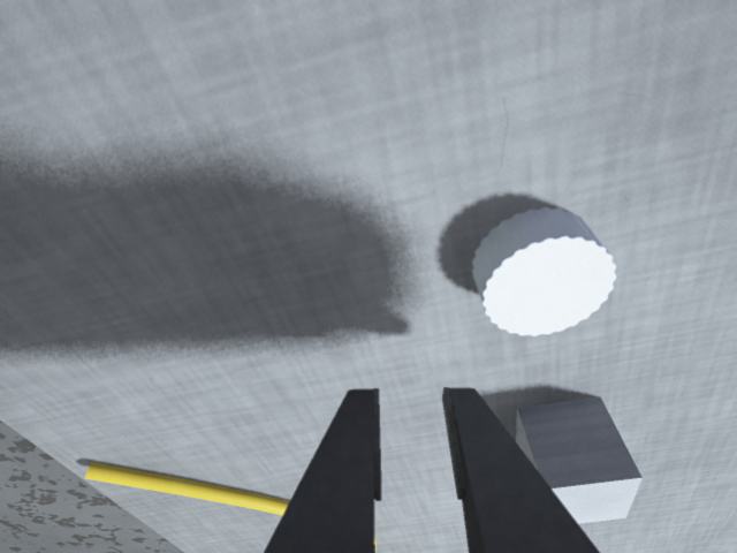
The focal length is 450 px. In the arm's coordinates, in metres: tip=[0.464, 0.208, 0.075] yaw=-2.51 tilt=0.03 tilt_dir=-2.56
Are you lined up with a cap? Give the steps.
Cap: pixel (541, 272)
Where the gripper would land: (404, 342)
Offset right in the picture ≈ 0.030 m
Offset up in the picture ≈ 0.035 m
Picture right, in the arm's axes = (cos(yaw), sin(yaw)) = (cos(-2.51), sin(-2.51)) = (-0.807, -0.590)
Picture up, in the arm's axes = (-sin(yaw), cos(yaw)) = (0.590, -0.807)
Move = offset right × picture right + offset up × picture up = 0.030 × (-0.807, -0.590) + 0.035 × (0.590, -0.807) = (-0.004, -0.046) m
Goal = tip + move = (0.464, 0.208) + (-0.004, -0.046) = (0.460, 0.162) m
Length of the move = √((-0.004)² + (-0.046)²) = 0.046 m
Lined up (within 0.02 m)? 0.046 ≥ 0.02, so no
